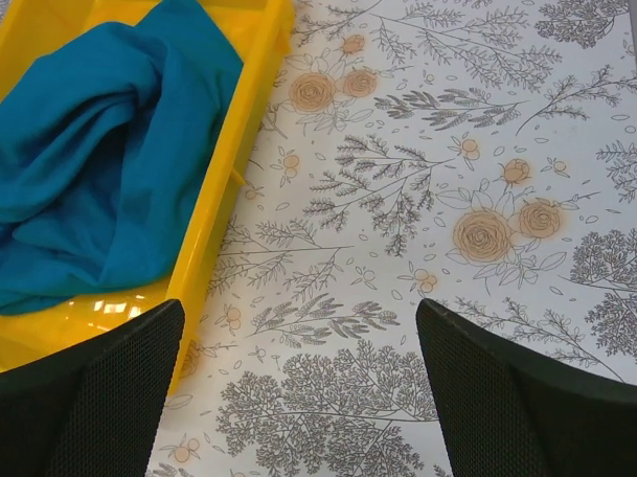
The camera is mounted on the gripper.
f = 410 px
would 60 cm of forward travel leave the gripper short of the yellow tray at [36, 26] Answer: no
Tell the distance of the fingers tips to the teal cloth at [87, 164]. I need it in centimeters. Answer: 23.9
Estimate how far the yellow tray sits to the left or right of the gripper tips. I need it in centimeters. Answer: left by 24.2
